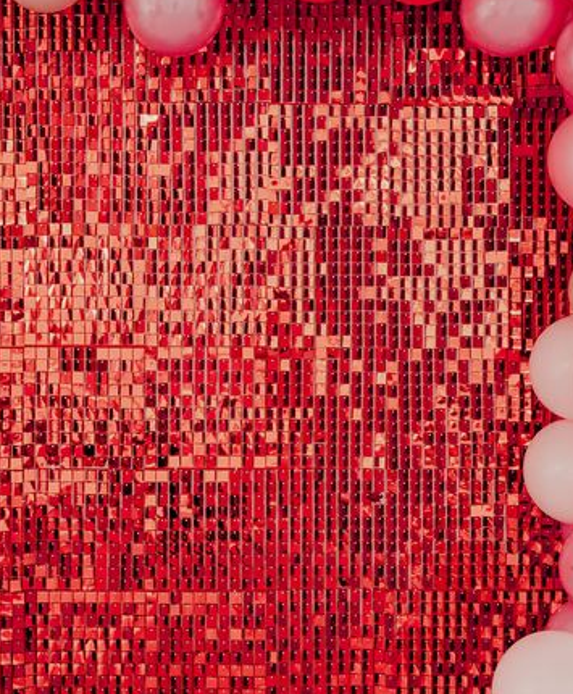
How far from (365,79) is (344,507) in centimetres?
107

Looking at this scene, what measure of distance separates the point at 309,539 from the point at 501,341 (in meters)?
0.69

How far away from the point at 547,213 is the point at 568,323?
40 centimetres

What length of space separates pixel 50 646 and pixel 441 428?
1.12 meters

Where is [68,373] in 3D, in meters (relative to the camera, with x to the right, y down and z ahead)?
(-0.54, 0.07, 3.15)

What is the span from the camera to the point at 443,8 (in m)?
3.15

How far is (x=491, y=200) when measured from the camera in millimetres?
3158

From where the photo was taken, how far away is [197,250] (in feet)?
10.4

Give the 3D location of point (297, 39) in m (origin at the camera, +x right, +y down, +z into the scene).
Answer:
(0.03, -0.77, 3.15)

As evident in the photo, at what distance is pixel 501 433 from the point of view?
10.4 ft

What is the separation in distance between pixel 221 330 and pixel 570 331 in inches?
33.9

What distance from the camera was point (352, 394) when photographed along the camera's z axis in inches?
124

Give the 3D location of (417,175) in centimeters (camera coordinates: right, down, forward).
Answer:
(33, -43, 316)

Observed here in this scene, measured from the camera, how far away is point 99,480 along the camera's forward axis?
3.15 metres

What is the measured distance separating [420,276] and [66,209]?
90 centimetres

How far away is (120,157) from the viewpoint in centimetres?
315

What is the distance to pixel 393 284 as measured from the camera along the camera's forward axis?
124 inches

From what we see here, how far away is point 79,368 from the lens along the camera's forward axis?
315cm
